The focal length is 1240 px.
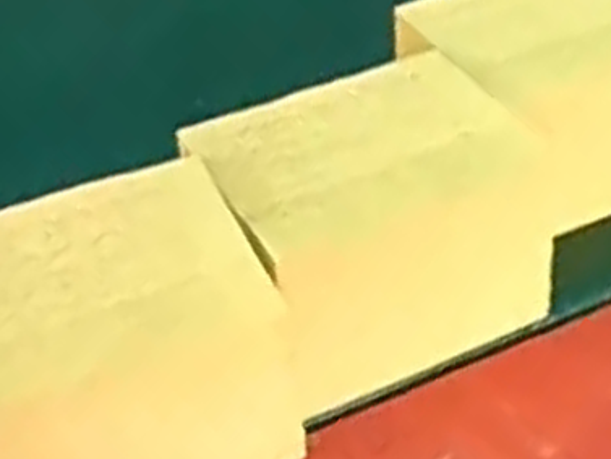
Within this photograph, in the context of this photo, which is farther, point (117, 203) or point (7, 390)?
point (117, 203)

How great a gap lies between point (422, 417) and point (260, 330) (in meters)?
0.11

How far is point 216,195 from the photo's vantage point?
2.010 ft

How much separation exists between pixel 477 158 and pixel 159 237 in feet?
0.56

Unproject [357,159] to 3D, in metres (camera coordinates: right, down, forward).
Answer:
(0.026, -0.036, 0.632)

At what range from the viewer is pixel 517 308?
69.2 cm

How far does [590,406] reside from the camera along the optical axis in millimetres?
659

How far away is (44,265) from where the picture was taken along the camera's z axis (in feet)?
1.89

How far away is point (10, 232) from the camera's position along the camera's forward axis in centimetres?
58.9

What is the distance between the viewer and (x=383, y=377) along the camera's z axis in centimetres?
65.6

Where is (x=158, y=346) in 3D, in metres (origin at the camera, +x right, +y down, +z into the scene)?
(-0.068, 0.054, 0.576)

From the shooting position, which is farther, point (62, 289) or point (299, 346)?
point (299, 346)

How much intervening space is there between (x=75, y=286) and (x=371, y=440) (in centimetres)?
18.2

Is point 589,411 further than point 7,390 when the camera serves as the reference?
Yes

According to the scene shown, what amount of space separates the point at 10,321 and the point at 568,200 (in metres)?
0.32

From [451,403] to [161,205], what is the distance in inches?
7.48

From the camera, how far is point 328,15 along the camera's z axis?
61.96 inches

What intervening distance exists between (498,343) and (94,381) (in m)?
0.24

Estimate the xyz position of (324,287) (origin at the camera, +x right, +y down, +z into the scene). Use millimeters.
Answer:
(10, 29, 612)

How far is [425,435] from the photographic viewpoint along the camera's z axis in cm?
64.7

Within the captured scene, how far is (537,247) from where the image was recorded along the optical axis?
68.5cm
